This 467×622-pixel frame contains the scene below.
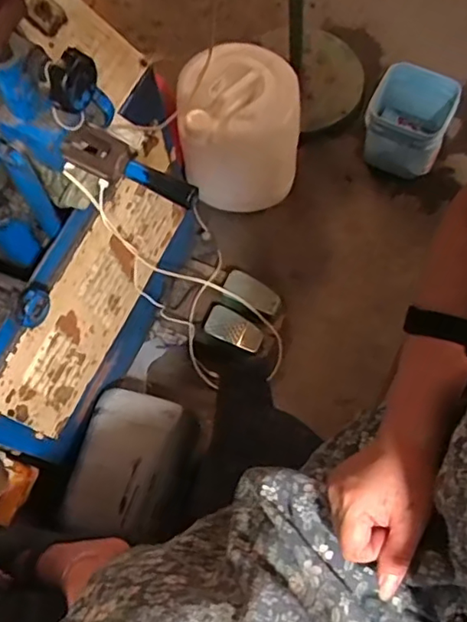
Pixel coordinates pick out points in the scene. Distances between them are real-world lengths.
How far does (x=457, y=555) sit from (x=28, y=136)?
1.806 ft

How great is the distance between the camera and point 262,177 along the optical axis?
147.7cm

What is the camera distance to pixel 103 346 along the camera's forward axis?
1.163 metres

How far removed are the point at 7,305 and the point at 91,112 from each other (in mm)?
330

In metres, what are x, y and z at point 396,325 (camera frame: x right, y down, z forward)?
(0.428, 0.038, 1.447)

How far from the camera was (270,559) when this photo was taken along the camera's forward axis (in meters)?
0.500

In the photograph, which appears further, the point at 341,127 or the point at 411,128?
the point at 341,127

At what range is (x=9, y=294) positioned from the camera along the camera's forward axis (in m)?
0.852

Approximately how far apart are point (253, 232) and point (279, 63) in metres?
0.423

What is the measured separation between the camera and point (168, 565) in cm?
54.2

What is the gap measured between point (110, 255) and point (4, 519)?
54.1cm

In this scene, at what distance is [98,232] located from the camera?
3.208 ft

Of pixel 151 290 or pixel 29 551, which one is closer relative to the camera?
pixel 29 551

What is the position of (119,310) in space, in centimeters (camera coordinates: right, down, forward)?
(-23.1, -0.1, 115.1)

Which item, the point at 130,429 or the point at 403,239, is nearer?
the point at 130,429

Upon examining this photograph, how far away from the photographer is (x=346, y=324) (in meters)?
1.428

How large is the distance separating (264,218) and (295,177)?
13.6 cm

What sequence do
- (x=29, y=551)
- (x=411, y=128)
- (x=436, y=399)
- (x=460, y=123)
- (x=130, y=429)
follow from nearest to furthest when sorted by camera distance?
(x=436, y=399) < (x=29, y=551) < (x=130, y=429) < (x=411, y=128) < (x=460, y=123)

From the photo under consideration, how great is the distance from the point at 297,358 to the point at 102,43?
80.0 centimetres

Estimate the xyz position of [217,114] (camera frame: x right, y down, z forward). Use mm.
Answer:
(-39, -482, 1407)

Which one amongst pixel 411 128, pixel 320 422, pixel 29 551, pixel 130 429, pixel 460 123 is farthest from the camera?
pixel 460 123

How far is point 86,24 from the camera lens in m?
0.905

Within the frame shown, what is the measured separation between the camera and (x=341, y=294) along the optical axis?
1.589m
